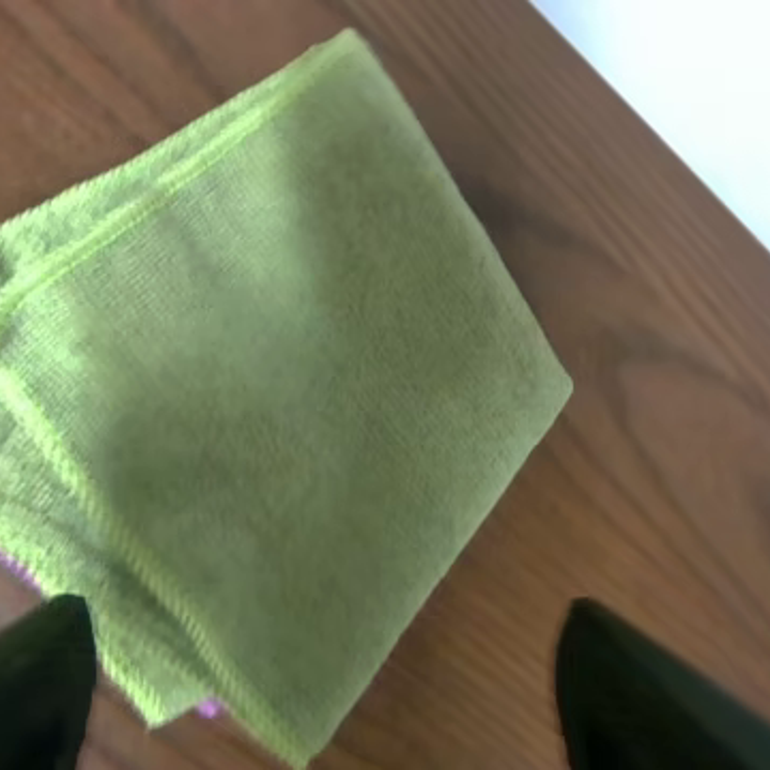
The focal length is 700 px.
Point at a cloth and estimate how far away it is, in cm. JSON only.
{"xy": [240, 386], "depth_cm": 16.6}
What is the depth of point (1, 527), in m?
0.153
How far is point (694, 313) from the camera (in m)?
0.300
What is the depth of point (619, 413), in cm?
28.1
